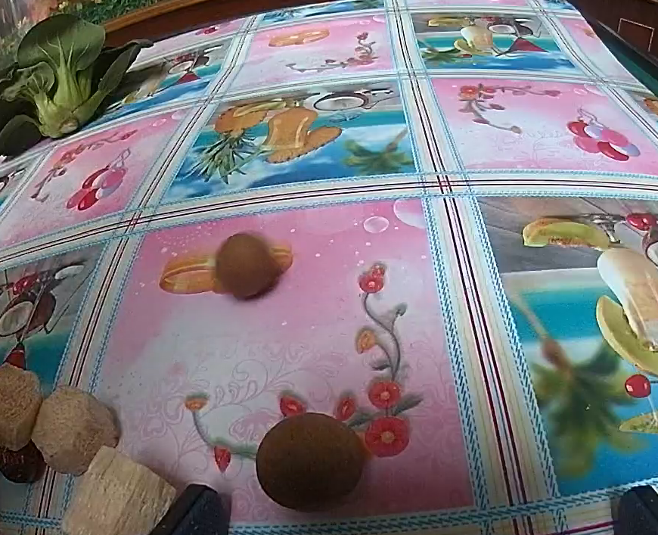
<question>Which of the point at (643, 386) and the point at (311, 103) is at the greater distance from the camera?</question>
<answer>point at (311, 103)</answer>
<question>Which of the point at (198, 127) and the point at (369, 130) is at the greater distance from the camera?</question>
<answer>point at (198, 127)</answer>
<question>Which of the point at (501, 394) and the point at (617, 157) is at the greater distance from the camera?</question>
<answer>point at (617, 157)</answer>
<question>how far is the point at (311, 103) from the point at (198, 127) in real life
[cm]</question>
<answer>7</answer>
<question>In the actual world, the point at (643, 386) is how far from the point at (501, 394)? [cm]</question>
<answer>5</answer>
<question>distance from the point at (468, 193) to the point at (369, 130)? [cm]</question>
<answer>8</answer>
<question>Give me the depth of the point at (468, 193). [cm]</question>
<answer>19</answer>
